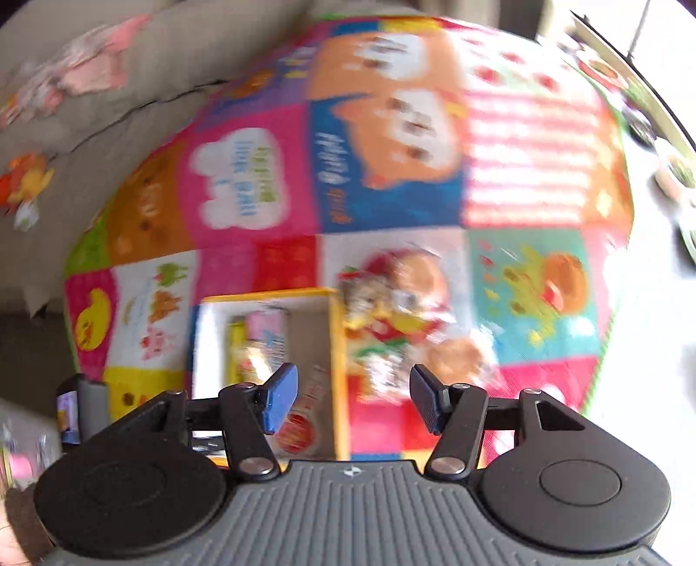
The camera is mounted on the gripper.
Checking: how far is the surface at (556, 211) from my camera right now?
41 centimetres, roughly.

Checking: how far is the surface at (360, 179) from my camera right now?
40 centimetres, roughly.

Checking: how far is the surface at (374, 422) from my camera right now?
37 centimetres, roughly.

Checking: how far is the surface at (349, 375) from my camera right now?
39 centimetres, roughly.

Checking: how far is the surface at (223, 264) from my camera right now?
47 centimetres, roughly.

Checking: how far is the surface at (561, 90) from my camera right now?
30 centimetres, roughly.

